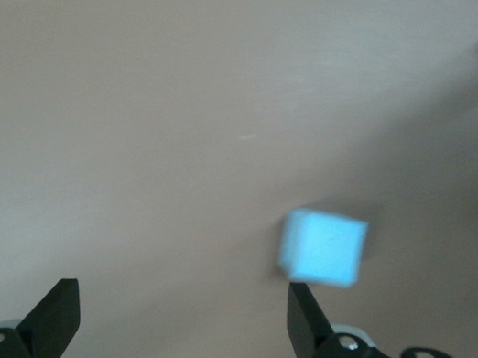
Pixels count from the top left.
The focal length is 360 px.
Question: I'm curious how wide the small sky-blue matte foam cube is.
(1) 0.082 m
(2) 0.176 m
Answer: (1)

